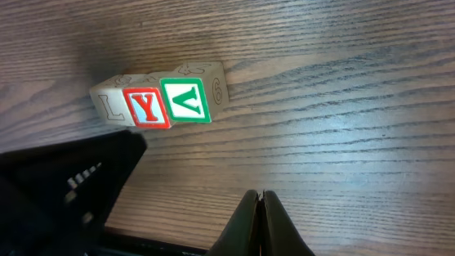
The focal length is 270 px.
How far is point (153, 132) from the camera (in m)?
0.227
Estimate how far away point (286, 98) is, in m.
0.175
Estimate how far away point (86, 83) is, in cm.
22.3
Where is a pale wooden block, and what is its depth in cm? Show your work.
Position in the image: (194, 92)
Endpoints: (164, 98), (226, 88)
Size in the image = sqrt((226 - 164)^2 + (98 - 88)^2) = 63 px
Real size: about 4.0 cm
Depth = focal length * real size / size in the image = 270 * 4.0 / 63 = 17.1 cm
